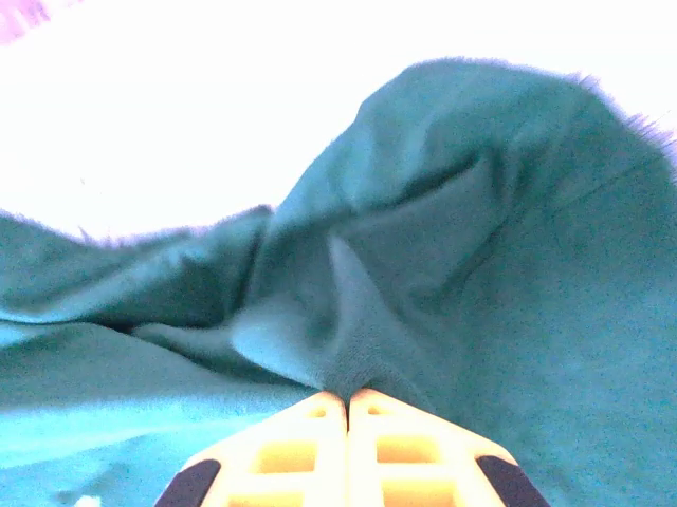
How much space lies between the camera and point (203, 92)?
1.149ft

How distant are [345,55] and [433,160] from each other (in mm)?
134

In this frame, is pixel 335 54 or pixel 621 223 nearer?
pixel 621 223

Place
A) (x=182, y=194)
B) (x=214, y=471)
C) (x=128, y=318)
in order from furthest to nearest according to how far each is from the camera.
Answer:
1. (x=182, y=194)
2. (x=128, y=318)
3. (x=214, y=471)

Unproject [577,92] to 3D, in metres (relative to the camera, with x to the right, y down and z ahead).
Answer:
(0.117, -0.080, 0.204)

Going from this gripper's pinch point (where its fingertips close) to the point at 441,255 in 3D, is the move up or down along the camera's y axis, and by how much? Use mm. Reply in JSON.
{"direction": "up", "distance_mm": 35}

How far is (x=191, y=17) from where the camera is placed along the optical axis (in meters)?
0.380

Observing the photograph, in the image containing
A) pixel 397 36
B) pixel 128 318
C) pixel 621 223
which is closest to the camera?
pixel 621 223

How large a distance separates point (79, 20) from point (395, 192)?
0.498 meters

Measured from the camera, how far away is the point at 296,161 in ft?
0.947

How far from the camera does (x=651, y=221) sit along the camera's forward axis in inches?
7.35

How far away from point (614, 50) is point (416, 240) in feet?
0.466

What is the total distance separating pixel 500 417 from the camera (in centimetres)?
17.6

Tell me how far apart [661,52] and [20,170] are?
59.6 centimetres

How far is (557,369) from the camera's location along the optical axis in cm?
18.1

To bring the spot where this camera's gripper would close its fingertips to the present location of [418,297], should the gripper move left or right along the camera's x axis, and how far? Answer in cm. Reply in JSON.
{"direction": "right", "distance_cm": 3.5}

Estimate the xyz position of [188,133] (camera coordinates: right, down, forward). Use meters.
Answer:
(-0.129, -0.101, 0.348)

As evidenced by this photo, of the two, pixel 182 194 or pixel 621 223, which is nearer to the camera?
pixel 621 223

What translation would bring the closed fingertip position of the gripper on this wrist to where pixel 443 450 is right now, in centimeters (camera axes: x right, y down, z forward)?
(1.5, -0.4, -2.7)

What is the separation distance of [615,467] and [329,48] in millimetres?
293

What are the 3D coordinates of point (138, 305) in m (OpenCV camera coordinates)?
(-0.118, 0.030, 0.238)

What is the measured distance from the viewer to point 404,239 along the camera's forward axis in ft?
0.658

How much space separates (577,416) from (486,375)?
3.9 centimetres

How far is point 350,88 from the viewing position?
28.0cm

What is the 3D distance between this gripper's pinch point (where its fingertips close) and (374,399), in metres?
0.013

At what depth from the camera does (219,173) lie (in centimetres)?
32.1

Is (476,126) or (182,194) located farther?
(182,194)
